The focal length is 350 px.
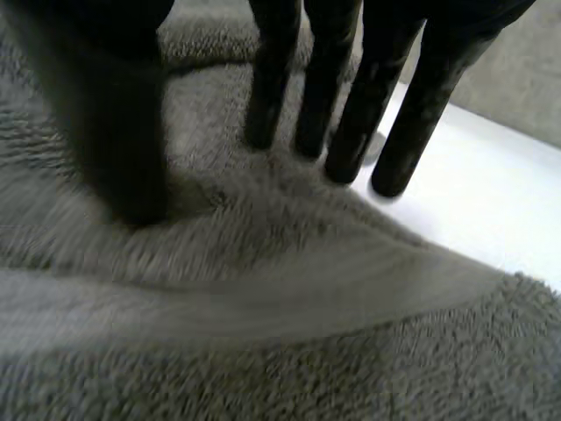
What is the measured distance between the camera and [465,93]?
0.53 m

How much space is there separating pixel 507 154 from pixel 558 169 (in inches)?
2.37

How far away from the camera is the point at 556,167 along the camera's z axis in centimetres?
41.2

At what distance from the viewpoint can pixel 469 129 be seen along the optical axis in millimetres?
458

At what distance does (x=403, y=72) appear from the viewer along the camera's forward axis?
0.58m

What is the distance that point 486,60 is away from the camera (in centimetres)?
50.1

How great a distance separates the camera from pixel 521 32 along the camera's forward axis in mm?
468

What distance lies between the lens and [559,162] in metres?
0.42

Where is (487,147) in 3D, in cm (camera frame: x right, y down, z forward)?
(26.0, -7.4, 42.3)

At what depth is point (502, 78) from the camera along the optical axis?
1.626 ft

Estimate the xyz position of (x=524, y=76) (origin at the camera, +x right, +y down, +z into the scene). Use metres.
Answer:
(0.346, -0.183, 0.479)

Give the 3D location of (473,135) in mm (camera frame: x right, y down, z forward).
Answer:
(255, -93, 444)

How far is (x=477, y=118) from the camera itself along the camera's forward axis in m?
0.49
